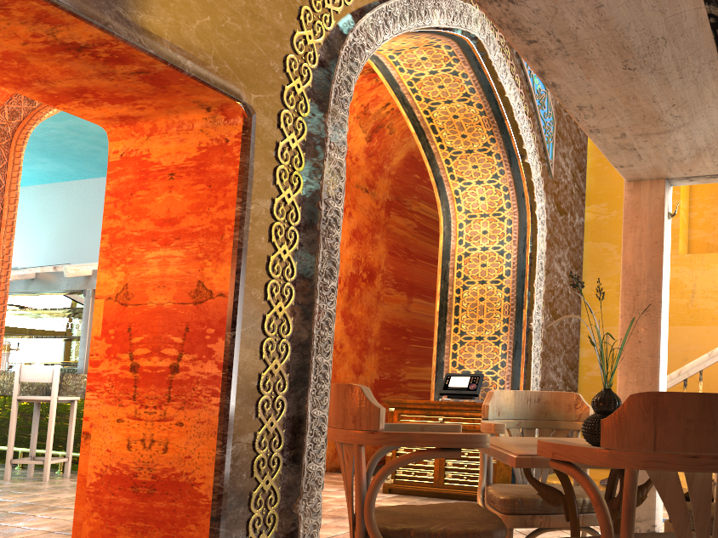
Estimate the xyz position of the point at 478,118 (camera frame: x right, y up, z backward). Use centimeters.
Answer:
(122, 158, -766)

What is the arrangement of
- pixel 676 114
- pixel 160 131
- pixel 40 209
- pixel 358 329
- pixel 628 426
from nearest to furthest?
pixel 628 426
pixel 676 114
pixel 160 131
pixel 358 329
pixel 40 209

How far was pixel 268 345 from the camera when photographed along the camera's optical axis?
4436 mm

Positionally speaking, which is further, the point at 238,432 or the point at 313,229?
the point at 313,229

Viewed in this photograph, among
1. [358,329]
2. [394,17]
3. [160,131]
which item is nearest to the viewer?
[160,131]

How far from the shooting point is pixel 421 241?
1242cm

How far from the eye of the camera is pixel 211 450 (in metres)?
4.16

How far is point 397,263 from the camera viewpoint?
38.6 ft

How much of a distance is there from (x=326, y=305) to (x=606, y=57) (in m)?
2.51

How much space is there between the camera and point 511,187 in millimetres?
8019

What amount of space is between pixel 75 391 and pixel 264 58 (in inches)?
266

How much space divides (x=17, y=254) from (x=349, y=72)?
10.6 m

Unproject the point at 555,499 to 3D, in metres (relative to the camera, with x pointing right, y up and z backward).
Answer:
(0.82, -0.96, -2.88)

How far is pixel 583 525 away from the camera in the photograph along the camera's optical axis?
10.5 ft

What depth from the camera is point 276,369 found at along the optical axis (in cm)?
446

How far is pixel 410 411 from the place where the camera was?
26.1 feet

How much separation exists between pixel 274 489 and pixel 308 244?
4.99 ft

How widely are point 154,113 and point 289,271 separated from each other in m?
1.19

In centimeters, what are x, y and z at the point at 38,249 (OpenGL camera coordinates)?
(-523, 27, -1365)

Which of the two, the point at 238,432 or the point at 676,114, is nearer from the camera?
the point at 676,114

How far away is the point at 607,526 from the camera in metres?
1.84

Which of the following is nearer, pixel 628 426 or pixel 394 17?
pixel 628 426

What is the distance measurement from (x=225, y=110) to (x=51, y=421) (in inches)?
234
